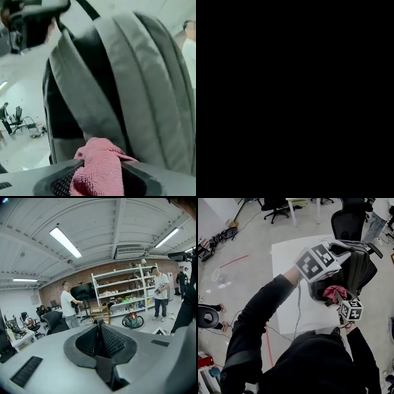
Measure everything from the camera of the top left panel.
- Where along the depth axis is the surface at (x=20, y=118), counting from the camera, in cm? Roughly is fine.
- 332 centimeters, roughly.
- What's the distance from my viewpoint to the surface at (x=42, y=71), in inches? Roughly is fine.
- About 122 inches from the camera.
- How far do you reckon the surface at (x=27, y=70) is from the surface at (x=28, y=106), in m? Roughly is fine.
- It's about 1.56 meters.
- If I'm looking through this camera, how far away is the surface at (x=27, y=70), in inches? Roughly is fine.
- About 126 inches.
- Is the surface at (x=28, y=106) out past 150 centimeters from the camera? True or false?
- True.
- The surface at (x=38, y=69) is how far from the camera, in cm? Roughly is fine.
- Roughly 311 centimeters from the viewpoint.
